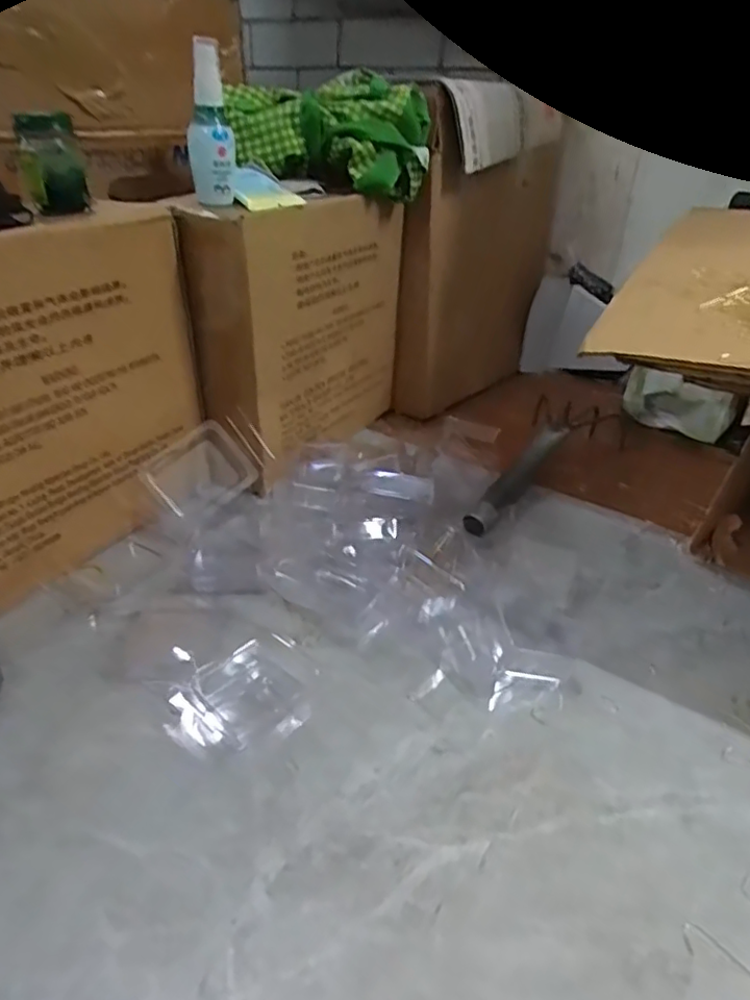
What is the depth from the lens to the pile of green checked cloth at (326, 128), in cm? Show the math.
Edge pixels: (224, 104), (429, 146)
Actual span parallel to the image plane ~ 21.8 cm
Span in pixels = sqrt((429 - 224)**2 + (146 - 104)**2) = 209 px
Focal length ~ 630 px
Depth = focal length * actual span / span in pixels = 630 * 21.8 / 209 = 65.7 cm
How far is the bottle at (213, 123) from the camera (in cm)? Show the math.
Edge pixels: (200, 36), (217, 207)
Actual span parallel to the image plane ~ 14.4 cm
Span in pixels = sqrt((217 - 200)**2 + (207 - 36)**2) = 172 px
Depth = focal length * actual span / span in pixels = 630 * 14.4 / 172 = 52.7 cm
